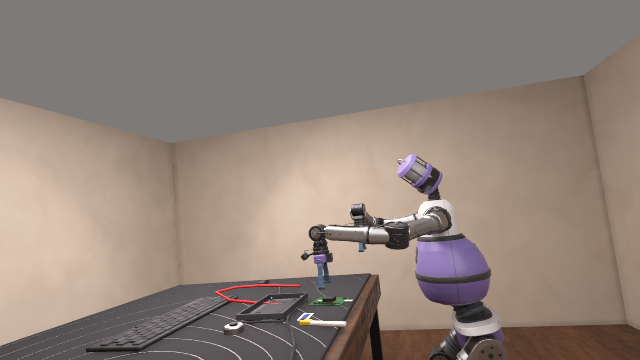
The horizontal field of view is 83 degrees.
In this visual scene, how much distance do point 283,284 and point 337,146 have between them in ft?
5.647

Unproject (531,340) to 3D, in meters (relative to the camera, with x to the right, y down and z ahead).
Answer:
(1.716, 1.302, 2.957)

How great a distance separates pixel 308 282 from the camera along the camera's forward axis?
252.3 centimetres

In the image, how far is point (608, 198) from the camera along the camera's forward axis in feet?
10.343

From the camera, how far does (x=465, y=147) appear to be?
3.509 meters

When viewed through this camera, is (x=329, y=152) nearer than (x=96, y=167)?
No

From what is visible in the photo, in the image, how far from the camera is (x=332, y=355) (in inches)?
48.25

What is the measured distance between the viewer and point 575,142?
10.788ft

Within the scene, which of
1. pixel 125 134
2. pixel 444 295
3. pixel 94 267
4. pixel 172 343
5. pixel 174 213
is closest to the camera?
pixel 172 343

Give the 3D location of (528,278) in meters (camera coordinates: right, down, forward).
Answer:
(1.888, 0.892, 3.301)

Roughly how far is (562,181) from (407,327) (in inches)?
77.25

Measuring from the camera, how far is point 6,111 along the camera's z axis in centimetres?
253.6

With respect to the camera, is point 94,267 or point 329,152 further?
point 329,152

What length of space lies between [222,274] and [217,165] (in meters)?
1.214

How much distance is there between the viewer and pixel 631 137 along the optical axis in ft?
8.969

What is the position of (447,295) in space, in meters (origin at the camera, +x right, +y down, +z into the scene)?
(0.595, 0.539, 1.701)

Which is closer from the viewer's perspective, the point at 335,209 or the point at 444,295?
the point at 444,295

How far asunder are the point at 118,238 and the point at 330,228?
269.3 cm

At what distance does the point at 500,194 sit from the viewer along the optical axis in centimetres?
340.6

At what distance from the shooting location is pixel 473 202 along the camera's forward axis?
11.341ft

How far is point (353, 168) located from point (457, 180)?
1.016 metres

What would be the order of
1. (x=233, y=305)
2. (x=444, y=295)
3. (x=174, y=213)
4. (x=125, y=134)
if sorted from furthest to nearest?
(x=174, y=213) → (x=125, y=134) → (x=233, y=305) → (x=444, y=295)

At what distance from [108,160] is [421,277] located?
117.33 inches
